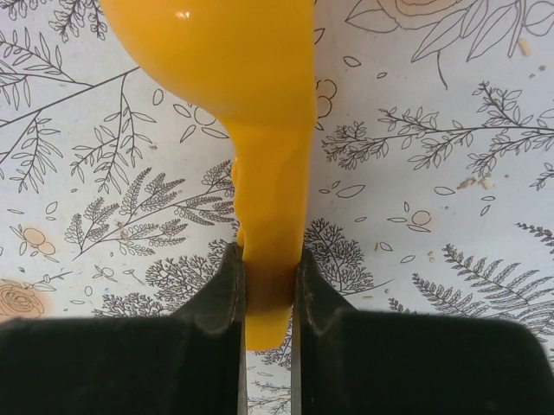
The scene depth at the point at (225, 233) is 5.9 in.
As the crow flies, the point at (524, 128) to the point at (165, 258) is 6.1 in.
The point at (165, 258) sits 6.3 in from the camera.
Measured in 3D, the distance from the point at (225, 233) to the point at (156, 121) is 2.1 in.
